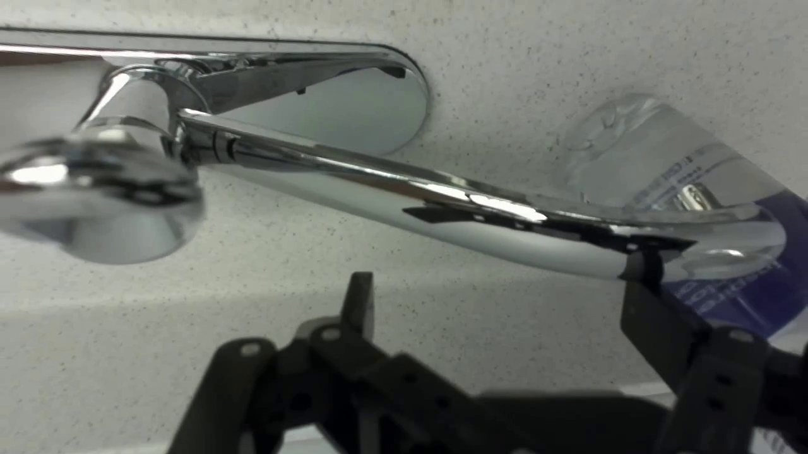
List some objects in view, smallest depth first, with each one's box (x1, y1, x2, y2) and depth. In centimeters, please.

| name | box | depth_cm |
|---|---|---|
| chrome faucet | [0, 30, 785, 281] | 23.4 |
| clear plastic bottle | [564, 94, 808, 351] | 25.6 |

